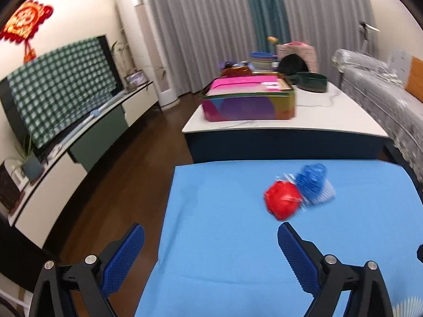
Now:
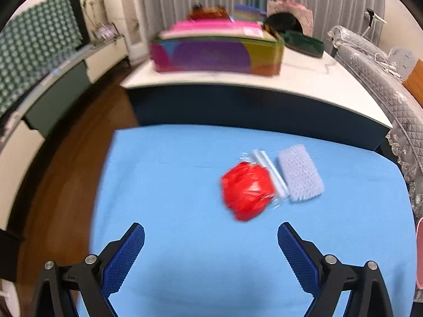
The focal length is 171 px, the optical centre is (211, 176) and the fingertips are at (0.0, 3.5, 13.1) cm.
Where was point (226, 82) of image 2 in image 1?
[260, 126]
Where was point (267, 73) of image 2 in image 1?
[287, 117]
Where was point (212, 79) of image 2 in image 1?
[250, 125]
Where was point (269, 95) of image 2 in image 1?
[290, 133]
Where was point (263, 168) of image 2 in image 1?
[292, 183]
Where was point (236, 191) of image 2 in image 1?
[276, 201]
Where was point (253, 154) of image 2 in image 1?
[283, 176]
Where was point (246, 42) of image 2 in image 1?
[269, 95]
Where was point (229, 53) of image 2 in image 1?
[259, 105]
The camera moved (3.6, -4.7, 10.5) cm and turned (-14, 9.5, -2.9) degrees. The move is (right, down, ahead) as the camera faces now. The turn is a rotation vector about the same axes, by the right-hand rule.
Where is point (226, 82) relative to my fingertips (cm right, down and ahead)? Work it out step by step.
In image 1: (260, 126)
Lens distortion: too large to triangulate
Depth by eye ≈ 24.6 cm
Right of the camera ≈ 2.5 cm
Down from the camera ≈ -15.2 cm
From the fingertips = (right, down, depth) - fingertips = (2.5, -15.2, 24.6) - (0.0, 3.5, 13.1) = (2.5, -18.7, 11.5) cm
Would closing now pinch that exact spot? no
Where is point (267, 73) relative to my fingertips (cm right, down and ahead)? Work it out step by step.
In image 1: (287, 117)
Lens distortion: too large to triangulate
Depth by eye ≈ 24.9 cm
Right of the camera ≈ 9.7 cm
Down from the camera ≈ -18.0 cm
From the fingertips = (right, down, depth) - fingertips = (9.7, -18.0, 24.9) - (0.0, 3.5, 13.1) = (9.7, -21.5, 11.8) cm
Would closing now pinch that exact spot? no
